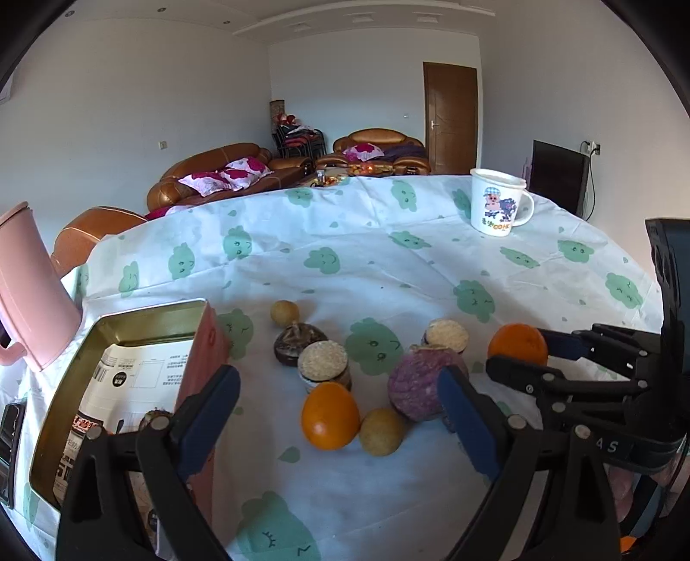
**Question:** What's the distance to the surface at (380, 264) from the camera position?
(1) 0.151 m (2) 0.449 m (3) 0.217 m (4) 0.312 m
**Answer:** (4)

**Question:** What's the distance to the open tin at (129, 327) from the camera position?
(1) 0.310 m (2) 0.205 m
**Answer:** (2)

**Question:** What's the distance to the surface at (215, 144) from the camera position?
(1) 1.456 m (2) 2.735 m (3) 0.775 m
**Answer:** (2)

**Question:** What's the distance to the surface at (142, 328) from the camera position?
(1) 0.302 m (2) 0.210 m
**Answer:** (2)

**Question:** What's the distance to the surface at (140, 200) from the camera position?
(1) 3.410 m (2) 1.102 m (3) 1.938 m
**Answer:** (3)

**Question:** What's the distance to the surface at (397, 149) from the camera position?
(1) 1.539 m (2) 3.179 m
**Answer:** (2)

